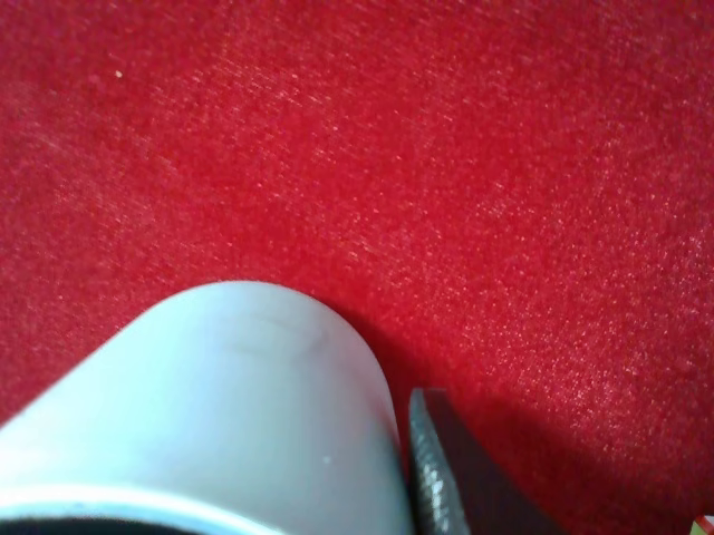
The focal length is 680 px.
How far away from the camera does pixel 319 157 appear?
16.7cm

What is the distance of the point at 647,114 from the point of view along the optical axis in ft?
0.525

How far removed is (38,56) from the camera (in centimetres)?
17.1

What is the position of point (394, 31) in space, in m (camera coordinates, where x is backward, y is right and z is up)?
(-0.164, 0.008, 0.057)

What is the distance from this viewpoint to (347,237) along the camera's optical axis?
16.8cm

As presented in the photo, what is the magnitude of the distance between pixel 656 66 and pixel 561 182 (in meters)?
0.034

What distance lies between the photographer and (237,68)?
167 millimetres

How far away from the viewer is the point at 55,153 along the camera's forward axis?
0.568 feet

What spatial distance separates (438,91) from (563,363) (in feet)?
0.238

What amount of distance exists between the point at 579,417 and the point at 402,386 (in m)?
0.044

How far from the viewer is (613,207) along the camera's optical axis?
16.2 cm

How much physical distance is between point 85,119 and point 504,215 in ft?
0.351

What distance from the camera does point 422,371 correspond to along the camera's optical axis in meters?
0.169

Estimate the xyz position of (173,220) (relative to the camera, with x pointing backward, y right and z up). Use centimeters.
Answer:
(-17.2, -4.7, 1.2)

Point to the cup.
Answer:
(224,414)
